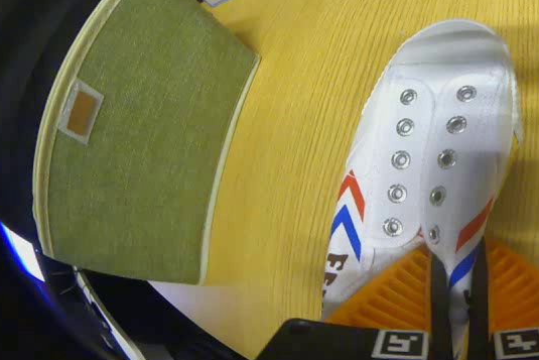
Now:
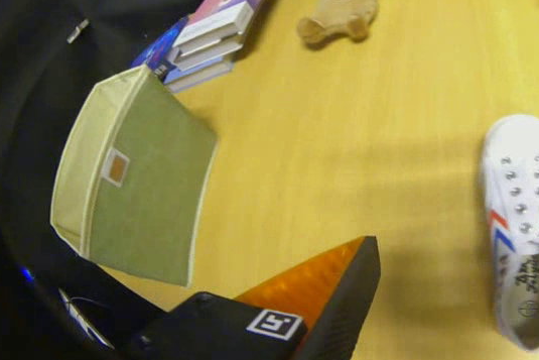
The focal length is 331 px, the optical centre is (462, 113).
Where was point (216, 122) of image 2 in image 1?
[258, 36]
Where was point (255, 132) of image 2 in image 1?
[314, 48]
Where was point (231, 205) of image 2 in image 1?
[265, 161]
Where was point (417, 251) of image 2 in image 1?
out of view
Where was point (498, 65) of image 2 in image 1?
out of view
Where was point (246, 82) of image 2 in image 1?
out of view
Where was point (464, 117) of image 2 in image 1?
out of view
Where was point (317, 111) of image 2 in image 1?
[422, 16]
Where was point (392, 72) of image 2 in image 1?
out of view
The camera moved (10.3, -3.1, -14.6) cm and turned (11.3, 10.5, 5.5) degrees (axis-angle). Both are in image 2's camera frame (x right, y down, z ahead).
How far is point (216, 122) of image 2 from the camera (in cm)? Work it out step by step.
In image 1: (258, 36)
Lens distortion: too large to triangulate
Depth ≈ 41.9 cm
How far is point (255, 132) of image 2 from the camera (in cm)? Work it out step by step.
In image 1: (314, 48)
Lens distortion: too large to triangulate
Depth ≈ 40.0 cm
